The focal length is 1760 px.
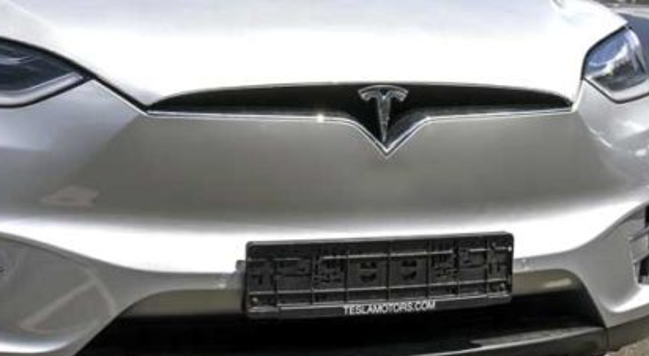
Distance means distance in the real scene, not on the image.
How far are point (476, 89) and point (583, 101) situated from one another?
0.31 meters

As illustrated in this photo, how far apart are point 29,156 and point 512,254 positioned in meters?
0.97

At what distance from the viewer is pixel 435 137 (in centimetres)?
340

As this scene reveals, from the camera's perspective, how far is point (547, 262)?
352 cm

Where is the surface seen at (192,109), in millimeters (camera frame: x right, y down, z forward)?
(-242, -127, 3252)

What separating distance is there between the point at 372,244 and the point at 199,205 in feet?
1.14

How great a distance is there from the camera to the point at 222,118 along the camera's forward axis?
10.7ft

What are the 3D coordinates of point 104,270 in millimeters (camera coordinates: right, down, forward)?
(-397, 166, 3216)

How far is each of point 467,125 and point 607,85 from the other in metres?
0.48

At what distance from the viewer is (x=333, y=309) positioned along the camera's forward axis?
3.35m

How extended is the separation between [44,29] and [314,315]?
737 mm

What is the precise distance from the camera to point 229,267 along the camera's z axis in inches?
129

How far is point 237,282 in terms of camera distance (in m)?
3.27

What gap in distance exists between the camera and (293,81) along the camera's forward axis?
330cm

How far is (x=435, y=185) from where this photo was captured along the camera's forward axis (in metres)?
3.41

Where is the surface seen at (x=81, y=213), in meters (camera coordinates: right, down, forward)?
(-0.44, 0.06, 3.23)

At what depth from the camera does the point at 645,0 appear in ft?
22.9
